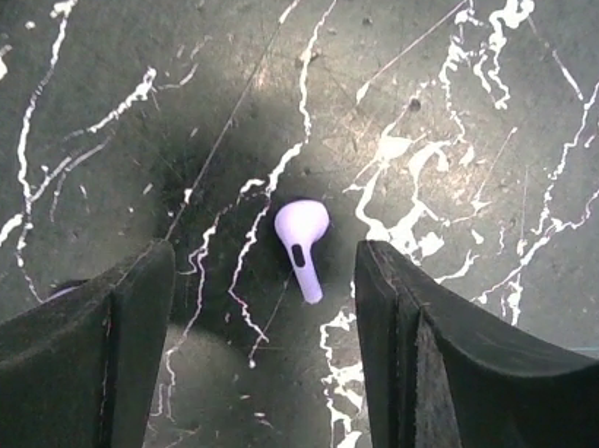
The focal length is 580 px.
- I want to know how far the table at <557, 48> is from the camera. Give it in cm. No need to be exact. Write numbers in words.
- Eighteen centimetres.
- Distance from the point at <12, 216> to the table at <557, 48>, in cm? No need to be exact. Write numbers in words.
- Eighteen centimetres.
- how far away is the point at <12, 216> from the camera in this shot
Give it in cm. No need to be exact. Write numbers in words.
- Eighteen centimetres.
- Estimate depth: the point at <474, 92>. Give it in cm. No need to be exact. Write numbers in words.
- Eighteen centimetres.
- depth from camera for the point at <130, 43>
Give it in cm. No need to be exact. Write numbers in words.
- Seventeen centimetres.
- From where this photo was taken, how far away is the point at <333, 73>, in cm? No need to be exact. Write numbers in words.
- Eighteen centimetres.
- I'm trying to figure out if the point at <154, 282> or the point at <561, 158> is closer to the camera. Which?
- The point at <154, 282>.
